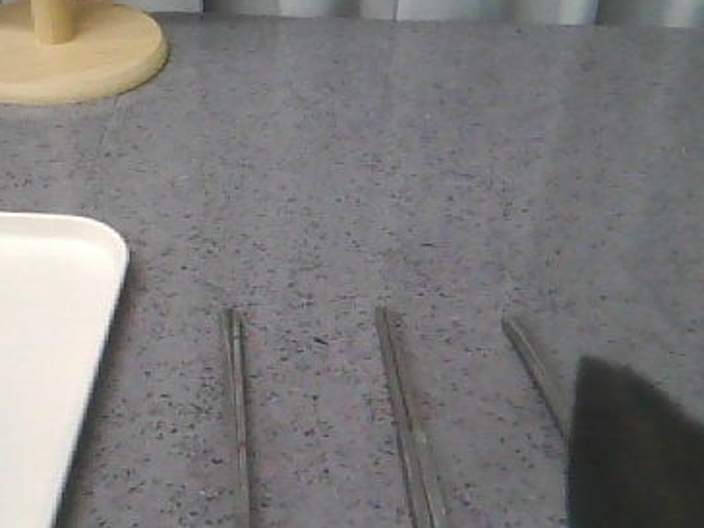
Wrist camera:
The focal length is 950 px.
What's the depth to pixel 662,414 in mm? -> 106 mm
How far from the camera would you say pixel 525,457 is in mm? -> 367 mm
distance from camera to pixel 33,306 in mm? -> 405 mm
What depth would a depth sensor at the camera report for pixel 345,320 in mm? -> 419 mm
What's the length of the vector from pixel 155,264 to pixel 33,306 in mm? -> 60 mm
